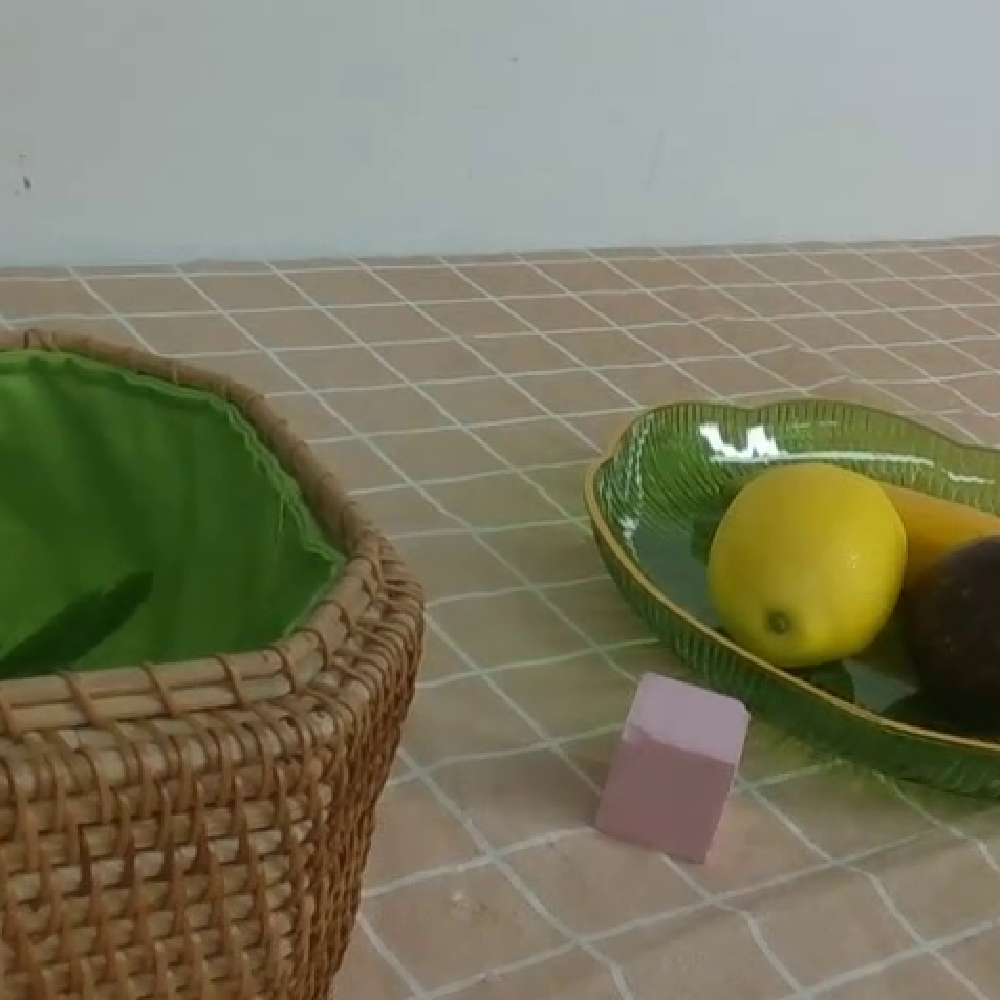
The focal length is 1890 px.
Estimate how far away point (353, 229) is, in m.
0.884
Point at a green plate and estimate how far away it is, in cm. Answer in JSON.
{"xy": [692, 445], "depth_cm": 70.4}
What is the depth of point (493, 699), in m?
0.573
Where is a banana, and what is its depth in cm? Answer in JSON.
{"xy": [944, 525], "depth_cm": 64.4}
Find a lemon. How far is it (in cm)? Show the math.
Location: (803, 556)
Edge pixels: (709, 566), (904, 566)
Apparent size = 904 − 709 = 195 px
Physical size ≈ 6.3 cm
Depth = focal length × physical size / apparent size = 1890 × 6.3 / 195 = 61.1 cm
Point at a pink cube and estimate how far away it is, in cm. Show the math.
Location: (682, 728)
Edge pixels: (648, 846), (700, 689)
Apparent size = √((700 − 648)² + (846 − 689)²) = 165 px
Physical size ≈ 4.6 cm
Depth = focal length × physical size / apparent size = 1890 × 4.6 / 165 = 52.7 cm
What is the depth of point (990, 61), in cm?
107.9
